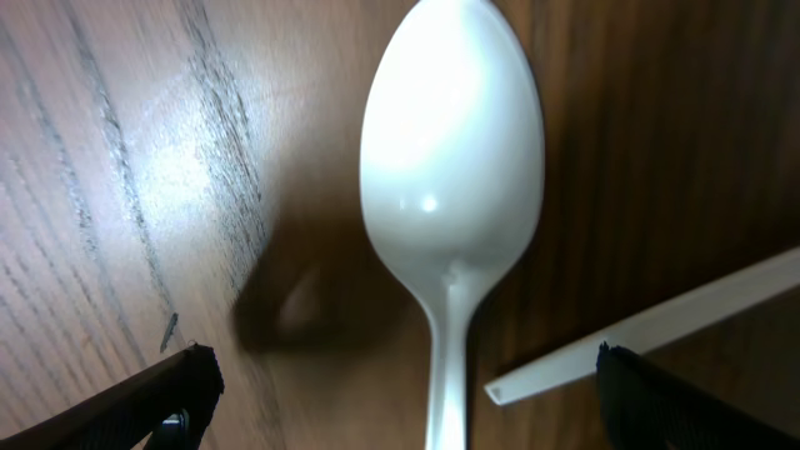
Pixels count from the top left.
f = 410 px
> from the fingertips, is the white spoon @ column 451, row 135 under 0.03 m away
No.
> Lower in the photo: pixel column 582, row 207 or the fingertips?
The fingertips.
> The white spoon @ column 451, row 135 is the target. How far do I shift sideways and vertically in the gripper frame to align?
0.011 m to the right, 0.052 m up.
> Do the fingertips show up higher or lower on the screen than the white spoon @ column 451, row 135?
Lower.
